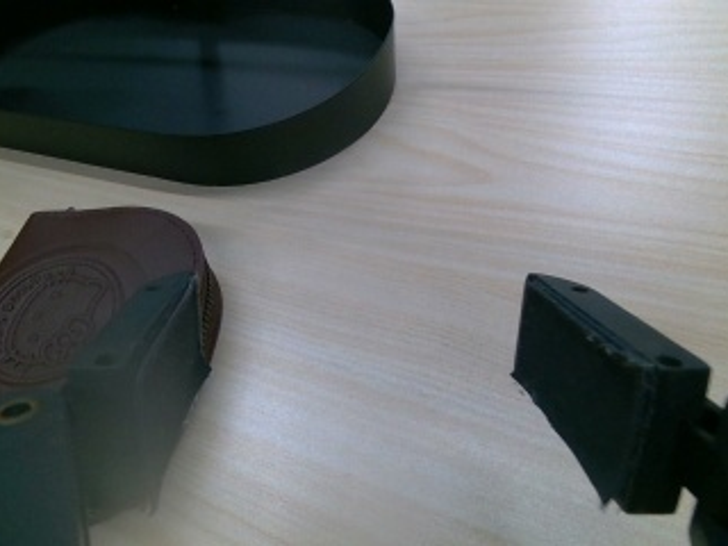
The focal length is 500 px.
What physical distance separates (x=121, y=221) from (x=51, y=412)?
5.21 inches

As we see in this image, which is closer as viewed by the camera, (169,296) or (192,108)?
(169,296)

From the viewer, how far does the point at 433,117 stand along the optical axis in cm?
23.8

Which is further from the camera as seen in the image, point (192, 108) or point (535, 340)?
point (192, 108)

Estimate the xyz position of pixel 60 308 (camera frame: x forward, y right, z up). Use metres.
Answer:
(0.154, -0.101, -0.012)

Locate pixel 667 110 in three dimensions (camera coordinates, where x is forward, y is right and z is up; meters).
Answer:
(0.226, 0.130, 0.070)

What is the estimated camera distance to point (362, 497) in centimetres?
14.1

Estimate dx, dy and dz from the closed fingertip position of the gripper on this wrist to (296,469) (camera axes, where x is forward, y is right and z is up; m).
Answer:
(0.034, -0.018, -0.053)

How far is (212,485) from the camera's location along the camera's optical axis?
5.72 inches

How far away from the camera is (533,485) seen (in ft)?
0.462

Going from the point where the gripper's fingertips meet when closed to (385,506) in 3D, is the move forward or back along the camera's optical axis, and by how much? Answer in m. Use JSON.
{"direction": "forward", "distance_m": 0.027}

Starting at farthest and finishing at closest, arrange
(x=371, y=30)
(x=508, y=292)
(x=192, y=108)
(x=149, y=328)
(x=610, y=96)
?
(x=371, y=30)
(x=192, y=108)
(x=610, y=96)
(x=508, y=292)
(x=149, y=328)

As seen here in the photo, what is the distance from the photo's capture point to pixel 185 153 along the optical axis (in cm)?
20.9

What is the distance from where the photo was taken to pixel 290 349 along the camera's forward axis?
0.560ft

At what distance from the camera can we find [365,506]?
0.140 meters

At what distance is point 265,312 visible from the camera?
0.180 m

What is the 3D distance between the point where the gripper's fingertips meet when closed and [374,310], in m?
0.066

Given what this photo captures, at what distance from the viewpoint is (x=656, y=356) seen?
71mm

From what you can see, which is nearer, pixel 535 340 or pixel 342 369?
pixel 535 340

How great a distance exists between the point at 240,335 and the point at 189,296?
0.279 feet

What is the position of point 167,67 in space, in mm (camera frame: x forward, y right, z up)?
(286, -119, 124)

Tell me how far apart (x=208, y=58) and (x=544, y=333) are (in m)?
0.270

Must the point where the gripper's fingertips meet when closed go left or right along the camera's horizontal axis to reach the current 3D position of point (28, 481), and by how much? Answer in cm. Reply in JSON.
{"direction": "left", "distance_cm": 3.3}

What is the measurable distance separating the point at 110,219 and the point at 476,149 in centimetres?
15.5

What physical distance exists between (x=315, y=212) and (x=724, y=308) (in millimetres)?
146

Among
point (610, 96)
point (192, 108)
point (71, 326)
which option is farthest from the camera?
point (192, 108)

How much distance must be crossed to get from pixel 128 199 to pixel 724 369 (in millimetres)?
236
